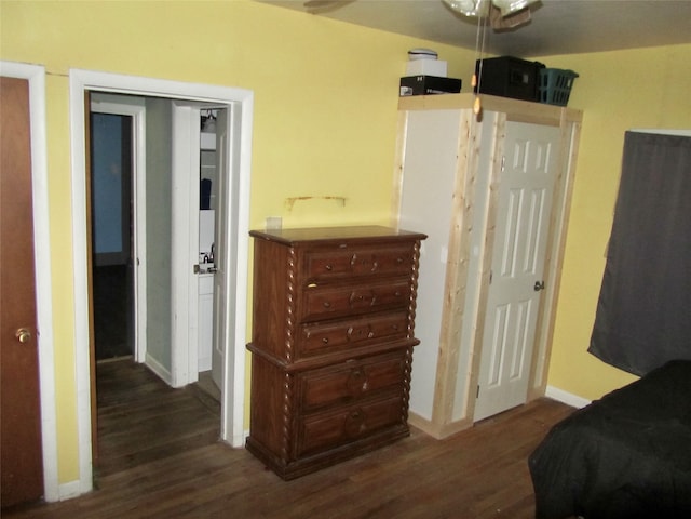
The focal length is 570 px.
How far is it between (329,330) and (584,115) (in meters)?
2.37

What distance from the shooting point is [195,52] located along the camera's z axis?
283 centimetres

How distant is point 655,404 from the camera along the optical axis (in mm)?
2643

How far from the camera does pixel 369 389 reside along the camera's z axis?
11.0 ft

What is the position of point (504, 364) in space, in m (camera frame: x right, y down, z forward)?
(1.11, 0.73, 3.95)

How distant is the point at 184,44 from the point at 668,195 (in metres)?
2.92

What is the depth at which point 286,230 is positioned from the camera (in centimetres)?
326

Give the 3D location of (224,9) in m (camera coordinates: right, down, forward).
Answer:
(-0.61, -1.26, 2.87)

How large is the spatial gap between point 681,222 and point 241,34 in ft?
9.12

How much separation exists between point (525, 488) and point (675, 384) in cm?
97

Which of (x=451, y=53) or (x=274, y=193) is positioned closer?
(x=274, y=193)

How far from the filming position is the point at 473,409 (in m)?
3.78

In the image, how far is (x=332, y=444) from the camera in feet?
10.7

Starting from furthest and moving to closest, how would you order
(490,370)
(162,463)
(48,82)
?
1. (490,370)
2. (162,463)
3. (48,82)

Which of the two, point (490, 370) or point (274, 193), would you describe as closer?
point (274, 193)

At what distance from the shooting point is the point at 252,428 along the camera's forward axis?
11.1ft

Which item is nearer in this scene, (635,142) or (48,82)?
(48,82)

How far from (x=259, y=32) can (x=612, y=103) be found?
2.36 meters

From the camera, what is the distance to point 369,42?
345 cm

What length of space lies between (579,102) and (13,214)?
353cm

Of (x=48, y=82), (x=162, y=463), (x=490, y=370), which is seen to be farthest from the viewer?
(x=490, y=370)

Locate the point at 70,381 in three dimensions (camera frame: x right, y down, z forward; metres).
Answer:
(-1.34, 0.59, 2.77)

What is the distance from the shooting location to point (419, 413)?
12.3ft
